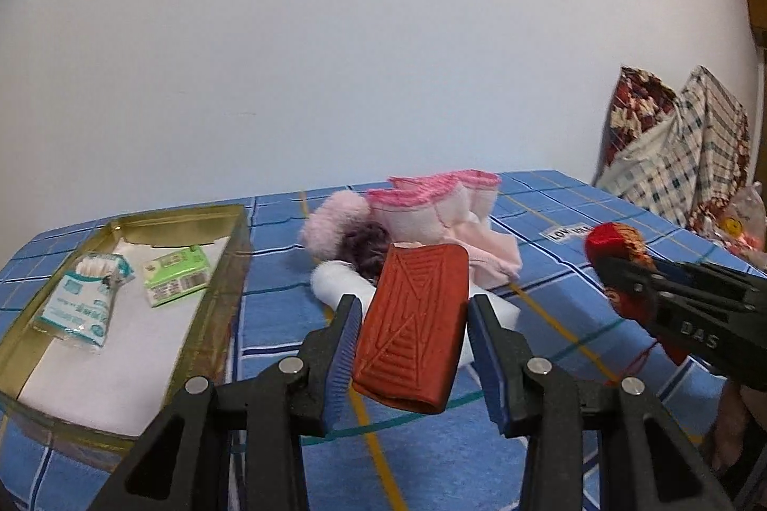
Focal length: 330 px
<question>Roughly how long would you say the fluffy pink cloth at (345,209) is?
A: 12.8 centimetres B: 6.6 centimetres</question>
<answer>B</answer>
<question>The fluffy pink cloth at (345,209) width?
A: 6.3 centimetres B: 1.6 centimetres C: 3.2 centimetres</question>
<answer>C</answer>
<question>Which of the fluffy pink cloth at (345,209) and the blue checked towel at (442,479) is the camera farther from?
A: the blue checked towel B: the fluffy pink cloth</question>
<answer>B</answer>
